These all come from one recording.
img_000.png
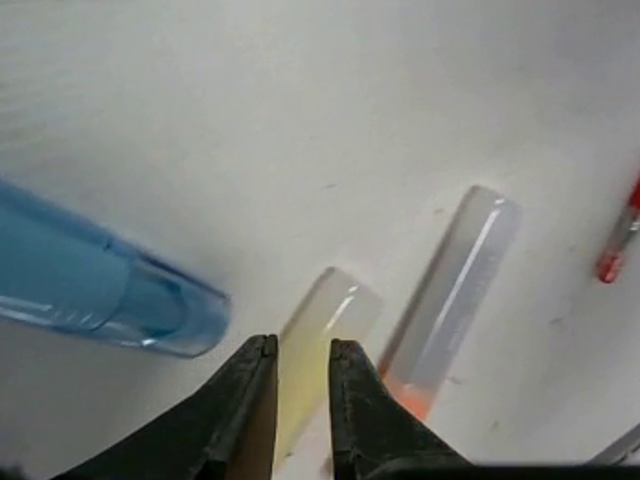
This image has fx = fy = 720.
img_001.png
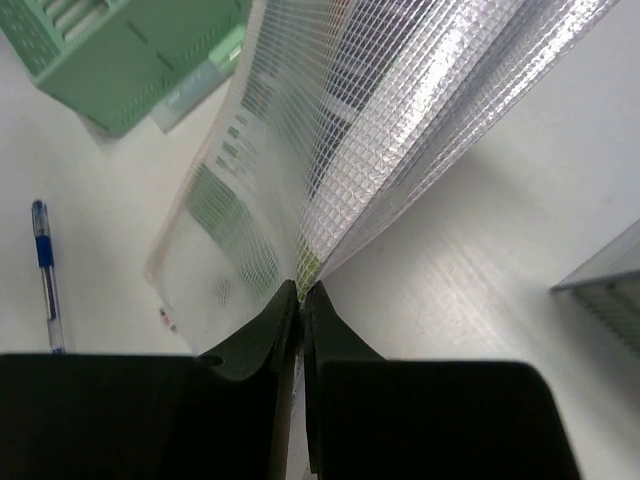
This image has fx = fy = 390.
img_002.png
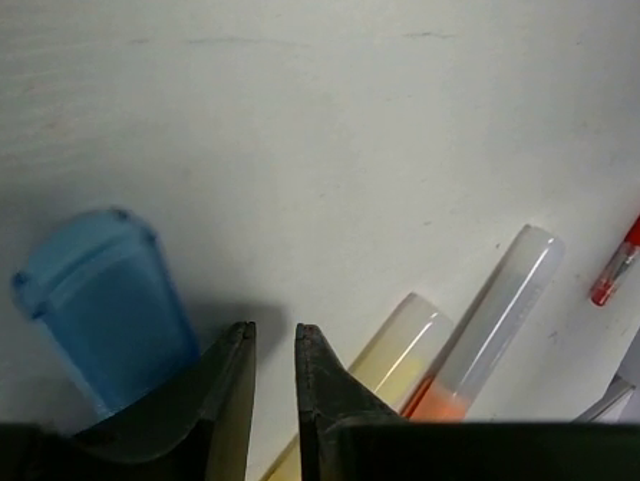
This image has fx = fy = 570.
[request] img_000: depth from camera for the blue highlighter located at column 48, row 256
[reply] About 152 millimetres from the camera.
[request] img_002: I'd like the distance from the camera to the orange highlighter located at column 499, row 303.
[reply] Looks like 223 millimetres.
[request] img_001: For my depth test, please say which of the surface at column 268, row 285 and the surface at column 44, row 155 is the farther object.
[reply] The surface at column 44, row 155 lies farther out.
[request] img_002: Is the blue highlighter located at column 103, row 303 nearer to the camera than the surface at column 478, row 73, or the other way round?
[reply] Going with the blue highlighter located at column 103, row 303.
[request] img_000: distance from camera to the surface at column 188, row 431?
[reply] It's 92 millimetres away.
